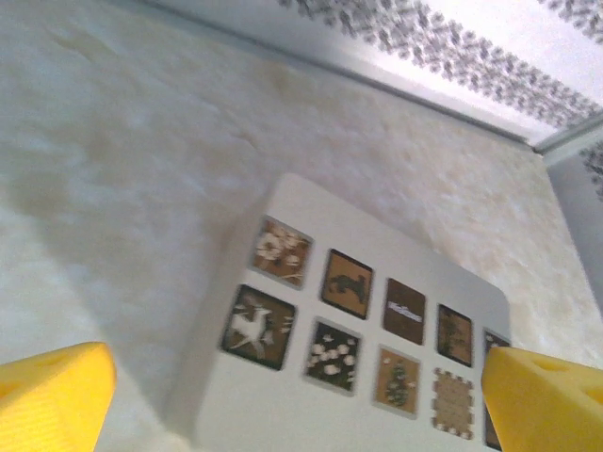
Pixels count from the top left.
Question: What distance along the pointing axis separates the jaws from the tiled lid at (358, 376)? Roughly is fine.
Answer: 4 in

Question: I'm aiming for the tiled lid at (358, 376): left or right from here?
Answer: Right

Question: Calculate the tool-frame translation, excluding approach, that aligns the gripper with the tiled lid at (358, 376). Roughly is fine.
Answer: 1 in to the right; 4 in down

